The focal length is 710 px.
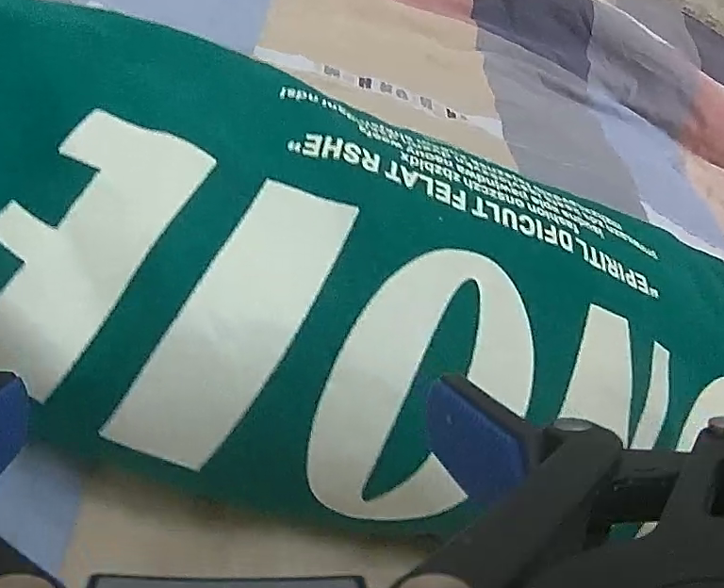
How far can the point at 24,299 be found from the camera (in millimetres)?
206

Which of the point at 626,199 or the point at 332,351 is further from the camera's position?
the point at 626,199

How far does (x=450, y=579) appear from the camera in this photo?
69 mm

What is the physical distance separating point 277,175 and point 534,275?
11.0 centimetres

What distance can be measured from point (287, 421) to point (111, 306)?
67 millimetres

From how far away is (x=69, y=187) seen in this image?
22.5 centimetres

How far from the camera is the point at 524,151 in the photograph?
65.2 cm

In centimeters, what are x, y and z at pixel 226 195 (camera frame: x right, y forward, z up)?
(-4.8, 24.8, 3.5)

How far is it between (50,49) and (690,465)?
0.257 metres

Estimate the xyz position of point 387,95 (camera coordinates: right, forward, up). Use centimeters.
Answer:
(2.6, 62.4, 17.8)

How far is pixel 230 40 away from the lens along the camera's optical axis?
0.589 metres

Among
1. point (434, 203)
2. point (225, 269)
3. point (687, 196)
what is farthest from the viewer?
point (687, 196)

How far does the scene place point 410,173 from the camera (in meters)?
0.288

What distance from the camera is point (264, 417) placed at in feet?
0.737

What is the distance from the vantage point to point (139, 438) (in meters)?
0.219

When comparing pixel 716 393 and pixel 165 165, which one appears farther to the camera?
pixel 716 393

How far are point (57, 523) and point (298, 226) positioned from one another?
13.6cm

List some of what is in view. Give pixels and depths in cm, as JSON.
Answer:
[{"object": "green sweatshirt", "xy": [323, 231], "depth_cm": 25.4}]
